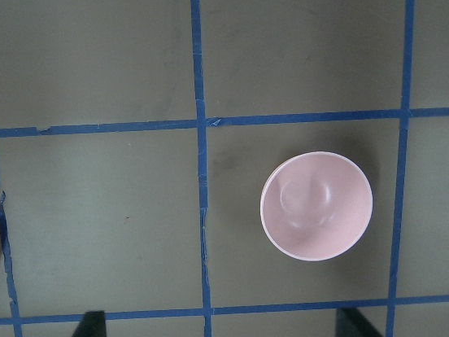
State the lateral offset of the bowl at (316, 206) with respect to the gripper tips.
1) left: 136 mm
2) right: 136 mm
2

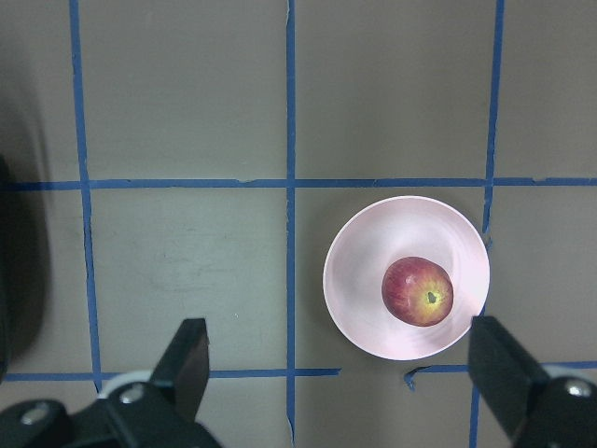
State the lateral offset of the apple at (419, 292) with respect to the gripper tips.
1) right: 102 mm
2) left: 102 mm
1

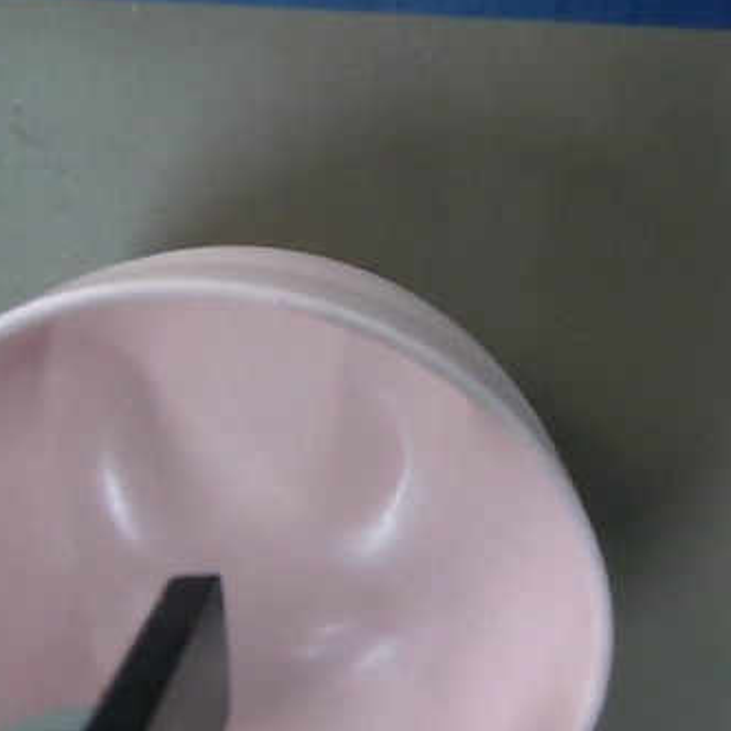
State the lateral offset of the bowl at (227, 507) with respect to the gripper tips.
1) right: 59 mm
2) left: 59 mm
2

